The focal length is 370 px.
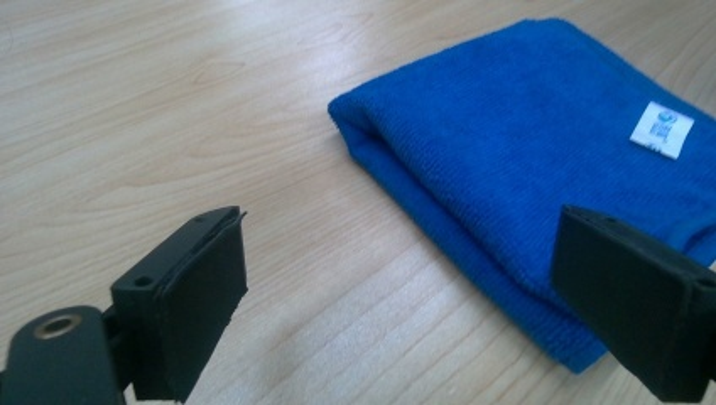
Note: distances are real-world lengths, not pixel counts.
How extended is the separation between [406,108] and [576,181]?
0.261 ft

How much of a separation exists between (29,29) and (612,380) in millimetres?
362

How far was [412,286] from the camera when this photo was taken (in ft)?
0.47

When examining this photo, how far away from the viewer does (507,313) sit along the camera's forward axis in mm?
133

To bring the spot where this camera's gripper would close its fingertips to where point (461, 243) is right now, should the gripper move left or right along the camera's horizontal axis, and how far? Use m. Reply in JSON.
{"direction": "right", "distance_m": 0.030}

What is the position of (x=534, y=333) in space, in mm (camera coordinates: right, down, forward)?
(62, 46, 126)

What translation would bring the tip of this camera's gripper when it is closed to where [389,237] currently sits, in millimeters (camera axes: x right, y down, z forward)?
(3, 8, 43)

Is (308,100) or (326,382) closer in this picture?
(326,382)

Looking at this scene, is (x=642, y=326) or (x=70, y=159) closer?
(x=642, y=326)

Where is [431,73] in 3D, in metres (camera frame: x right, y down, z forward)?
(0.036, -0.062, 0.177)

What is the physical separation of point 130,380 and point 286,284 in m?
0.08

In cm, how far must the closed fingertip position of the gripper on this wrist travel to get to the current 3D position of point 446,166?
4.6

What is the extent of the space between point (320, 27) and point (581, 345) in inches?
8.98

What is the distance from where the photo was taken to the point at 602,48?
0.674 ft

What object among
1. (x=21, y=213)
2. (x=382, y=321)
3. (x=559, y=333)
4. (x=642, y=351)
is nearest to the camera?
(x=642, y=351)

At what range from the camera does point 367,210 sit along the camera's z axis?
163mm

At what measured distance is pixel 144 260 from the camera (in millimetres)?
69

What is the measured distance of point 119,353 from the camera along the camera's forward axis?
60 mm

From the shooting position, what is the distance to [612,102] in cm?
18.4

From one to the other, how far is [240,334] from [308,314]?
0.03 meters

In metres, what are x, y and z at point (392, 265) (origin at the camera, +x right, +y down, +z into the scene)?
(0.014, 0.026, 0.148)

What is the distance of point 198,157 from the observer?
17.7 cm

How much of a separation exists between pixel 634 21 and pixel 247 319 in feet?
1.05

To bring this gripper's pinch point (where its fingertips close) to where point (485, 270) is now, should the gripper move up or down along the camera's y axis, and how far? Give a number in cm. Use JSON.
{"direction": "down", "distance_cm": 1.9}

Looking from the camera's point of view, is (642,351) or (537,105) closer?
(642,351)

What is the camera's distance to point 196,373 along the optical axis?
7.3cm

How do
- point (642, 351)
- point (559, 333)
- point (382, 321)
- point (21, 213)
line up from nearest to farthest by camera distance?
1. point (642, 351)
2. point (559, 333)
3. point (382, 321)
4. point (21, 213)
